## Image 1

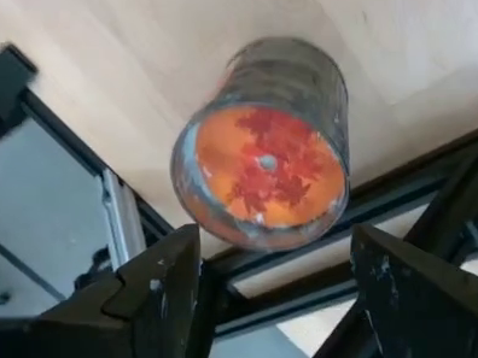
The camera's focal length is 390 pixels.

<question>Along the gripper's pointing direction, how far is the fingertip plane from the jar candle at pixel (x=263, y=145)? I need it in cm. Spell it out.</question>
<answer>five centimetres</answer>
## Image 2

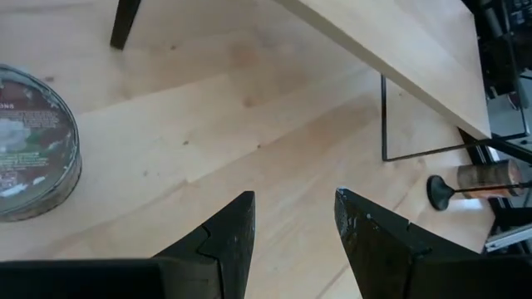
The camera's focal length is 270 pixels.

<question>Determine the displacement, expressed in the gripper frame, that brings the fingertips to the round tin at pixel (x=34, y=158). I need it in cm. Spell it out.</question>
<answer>thirteen centimetres left, one centimetre up, three centimetres forward</answer>
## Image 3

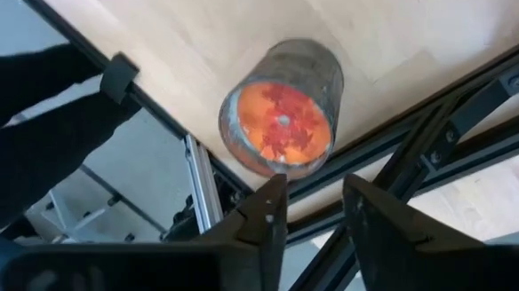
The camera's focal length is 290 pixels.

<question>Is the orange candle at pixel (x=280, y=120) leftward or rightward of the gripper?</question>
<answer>left</answer>
